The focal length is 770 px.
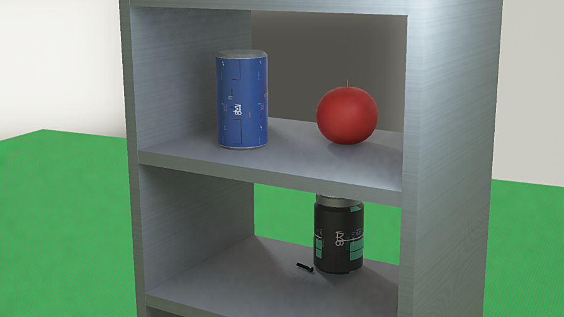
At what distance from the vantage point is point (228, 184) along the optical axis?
1.167 meters

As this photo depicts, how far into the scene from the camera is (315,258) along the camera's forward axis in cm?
110.5

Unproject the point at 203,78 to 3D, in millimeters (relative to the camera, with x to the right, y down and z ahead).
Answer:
(-110, -113, 1082)

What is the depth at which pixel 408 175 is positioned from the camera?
789 millimetres

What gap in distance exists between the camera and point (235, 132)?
0.967 meters

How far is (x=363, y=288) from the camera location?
3.425 ft

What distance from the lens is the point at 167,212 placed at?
1.051 meters

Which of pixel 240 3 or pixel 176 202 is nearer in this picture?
pixel 240 3

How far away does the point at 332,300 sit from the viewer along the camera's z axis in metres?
1.006

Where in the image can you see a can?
(242, 99)

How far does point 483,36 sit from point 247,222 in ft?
1.633

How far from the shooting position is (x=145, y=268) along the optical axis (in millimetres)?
1024

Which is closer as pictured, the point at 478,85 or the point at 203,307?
the point at 478,85

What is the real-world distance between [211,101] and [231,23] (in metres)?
0.120

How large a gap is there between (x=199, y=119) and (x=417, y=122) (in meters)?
0.403

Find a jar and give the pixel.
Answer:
[338,234]

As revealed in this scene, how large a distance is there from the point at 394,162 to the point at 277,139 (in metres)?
0.186

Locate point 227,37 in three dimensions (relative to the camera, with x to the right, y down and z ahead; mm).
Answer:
(-79, -177, 1118)

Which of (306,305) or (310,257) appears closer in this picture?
(306,305)
